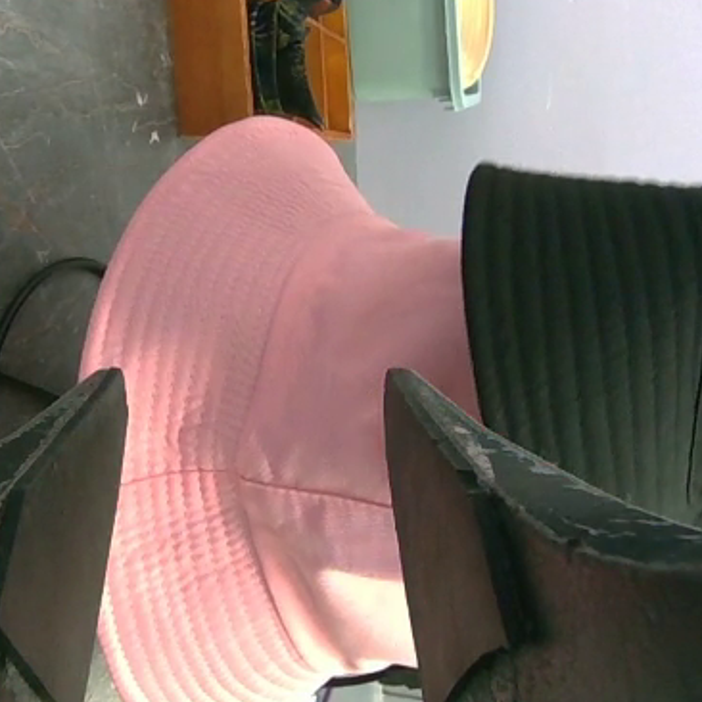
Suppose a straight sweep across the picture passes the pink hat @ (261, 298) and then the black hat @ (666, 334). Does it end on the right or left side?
right

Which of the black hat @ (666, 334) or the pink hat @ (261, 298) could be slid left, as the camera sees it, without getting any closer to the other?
the pink hat

